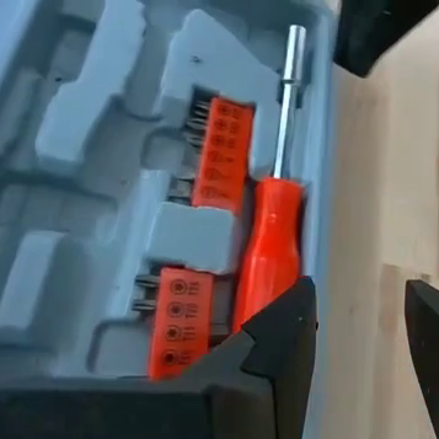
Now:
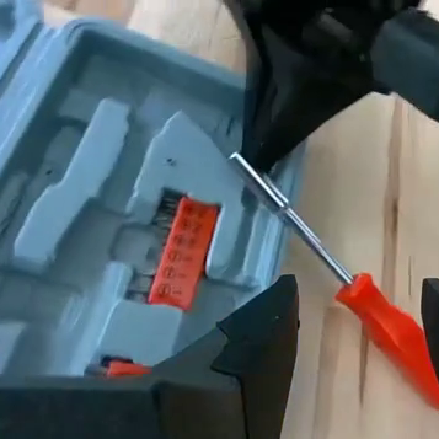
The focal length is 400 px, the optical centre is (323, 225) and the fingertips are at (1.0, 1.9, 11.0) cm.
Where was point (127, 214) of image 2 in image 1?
[155, 117]
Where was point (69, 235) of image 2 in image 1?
[96, 135]
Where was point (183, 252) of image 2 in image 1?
[223, 153]
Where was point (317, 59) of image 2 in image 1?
out of view
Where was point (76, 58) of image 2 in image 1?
out of view
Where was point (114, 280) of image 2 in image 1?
[150, 190]
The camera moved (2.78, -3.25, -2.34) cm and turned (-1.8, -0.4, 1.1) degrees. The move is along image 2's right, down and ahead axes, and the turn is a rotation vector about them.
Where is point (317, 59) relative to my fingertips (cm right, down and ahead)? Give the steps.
Same point in image 1: out of view, so can't triangulate
Depth by eye ≈ 15.9 cm
Right of the camera = (x - centre x) · depth / focal length = (317 - 323) · 15.9 / 400 = -0.2 cm
Down from the camera = (y - centre y) · depth / focal length = (59 - 225) · 15.9 / 400 = -6.6 cm
Offset = (right, down, depth) - fingertips = (-0.2, -6.6, 15.9) - (1.0, 1.9, 11.0) = (-1.2, -8.5, 4.9) cm
Would the fingertips close on that exact spot? no
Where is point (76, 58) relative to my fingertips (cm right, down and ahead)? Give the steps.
Same point in image 1: out of view, so can't triangulate
Depth by eye ≈ 18.5 cm
Right of the camera ≈ -11.6 cm
Down from the camera ≈ -7.8 cm
Offset = (right, down, depth) - fingertips = (-11.6, -7.8, 18.5) - (1.0, 1.9, 11.0) = (-12.6, -9.7, 7.5) cm
Would the fingertips close on that exact spot? no
